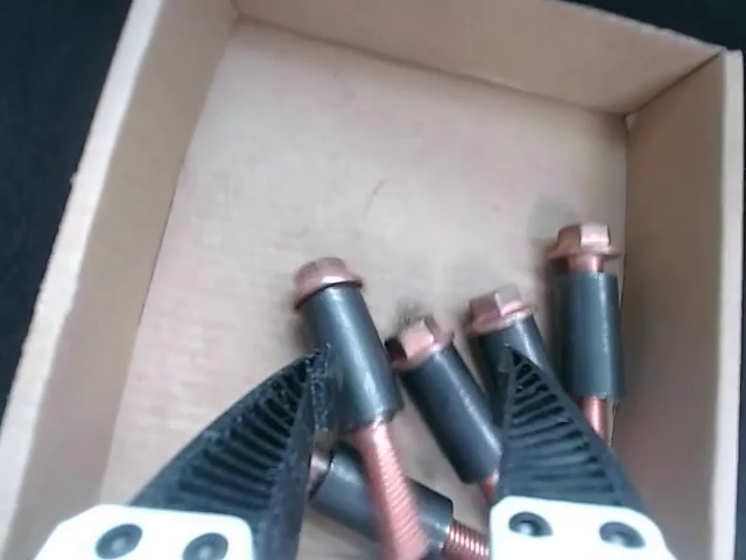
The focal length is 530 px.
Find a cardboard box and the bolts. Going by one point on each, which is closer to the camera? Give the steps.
Cardboard box: at (350, 140), depth ≈ 18.4 cm
Bolts: at (325, 277), depth ≈ 15.1 cm
Depths: 15.1 < 18.4
Closer to the camera: bolts
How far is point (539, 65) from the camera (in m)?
0.18
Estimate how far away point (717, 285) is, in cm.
14.7
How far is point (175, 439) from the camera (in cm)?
15.9
